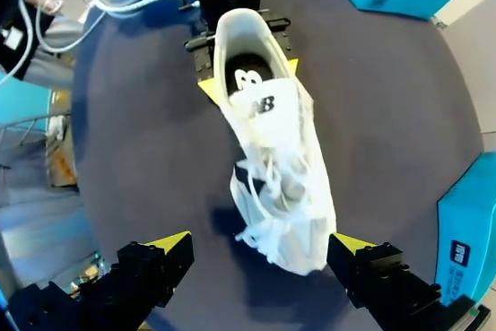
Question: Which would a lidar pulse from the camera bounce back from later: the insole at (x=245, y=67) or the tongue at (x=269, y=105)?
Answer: The insole.

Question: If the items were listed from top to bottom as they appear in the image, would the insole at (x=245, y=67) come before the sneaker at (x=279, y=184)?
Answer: Yes.

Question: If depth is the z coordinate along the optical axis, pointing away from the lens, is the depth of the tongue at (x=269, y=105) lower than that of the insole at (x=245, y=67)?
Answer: Yes.

